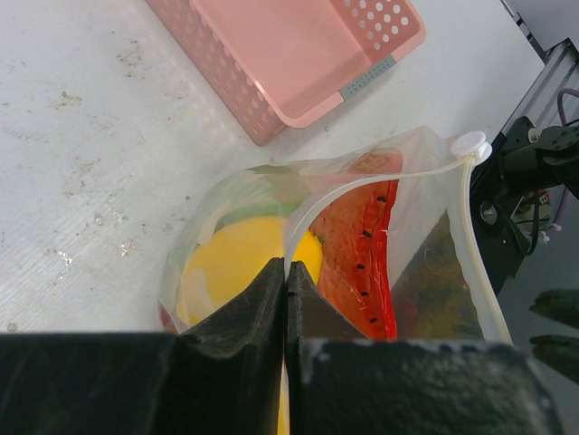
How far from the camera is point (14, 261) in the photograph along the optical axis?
11.96 inches

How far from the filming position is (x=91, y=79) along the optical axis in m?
0.347

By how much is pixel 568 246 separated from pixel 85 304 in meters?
0.638

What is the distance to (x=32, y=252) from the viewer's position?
0.309 metres

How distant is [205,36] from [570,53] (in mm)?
651

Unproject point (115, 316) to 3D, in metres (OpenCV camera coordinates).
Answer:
(-0.143, 0.082, 0.324)

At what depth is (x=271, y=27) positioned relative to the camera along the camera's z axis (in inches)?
16.75

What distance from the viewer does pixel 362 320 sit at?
0.709ft

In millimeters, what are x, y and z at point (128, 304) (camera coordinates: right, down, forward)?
(-134, 72, 330)

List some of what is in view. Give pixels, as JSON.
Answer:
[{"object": "zipper", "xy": [391, 178]}]

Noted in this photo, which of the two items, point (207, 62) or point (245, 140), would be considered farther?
point (245, 140)

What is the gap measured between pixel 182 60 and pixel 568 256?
0.592 metres

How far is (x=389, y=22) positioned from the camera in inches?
16.63

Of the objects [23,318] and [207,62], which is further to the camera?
[207,62]

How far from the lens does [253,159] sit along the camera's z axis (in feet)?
1.293

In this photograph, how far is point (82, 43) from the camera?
34.9 centimetres

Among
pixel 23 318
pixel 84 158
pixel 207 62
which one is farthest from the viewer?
pixel 207 62

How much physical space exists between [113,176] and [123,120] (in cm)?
5.1
